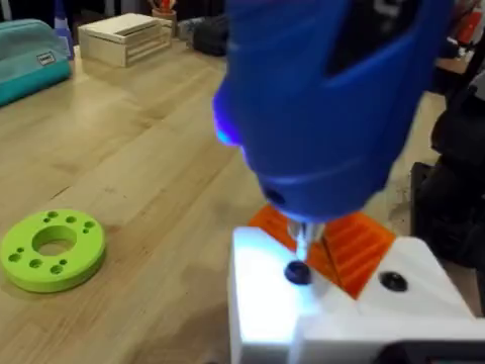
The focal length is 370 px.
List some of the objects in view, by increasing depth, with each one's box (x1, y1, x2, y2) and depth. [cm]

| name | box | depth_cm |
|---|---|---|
| blue electric screwdriver | [214, 0, 453, 260] | 7.3 |
| black screw | [284, 261, 311, 285] | 8.8 |
| black screw | [379, 271, 408, 292] | 9.0 |
| purple bottle | [55, 0, 74, 61] | 69.6 |
| wooden box | [78, 13, 172, 67] | 70.8 |

